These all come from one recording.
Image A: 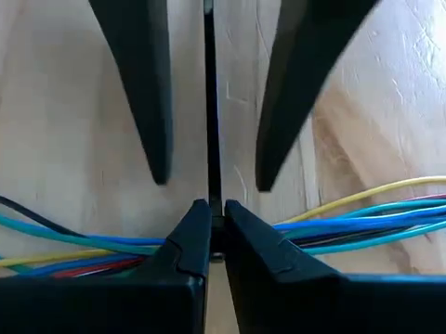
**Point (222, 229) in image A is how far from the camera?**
9.7 centimeters.

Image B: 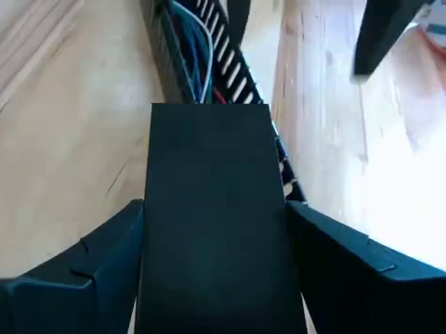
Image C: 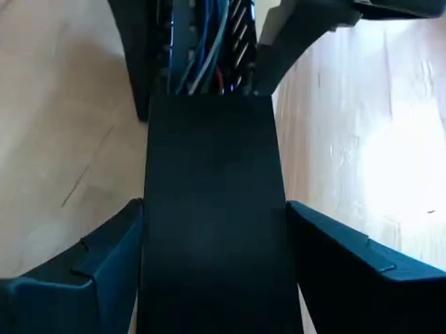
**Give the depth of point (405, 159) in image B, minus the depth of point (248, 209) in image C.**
18.6 centimeters.

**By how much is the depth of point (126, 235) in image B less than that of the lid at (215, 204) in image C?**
2.1 centimeters.

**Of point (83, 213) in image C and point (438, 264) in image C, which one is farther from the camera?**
Point (438, 264) in image C.

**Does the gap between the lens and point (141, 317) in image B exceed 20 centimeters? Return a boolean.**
False

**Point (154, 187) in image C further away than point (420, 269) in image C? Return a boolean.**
True

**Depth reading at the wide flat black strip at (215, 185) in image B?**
10.3 centimeters.

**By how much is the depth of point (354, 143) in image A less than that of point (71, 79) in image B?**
9.1 centimeters.

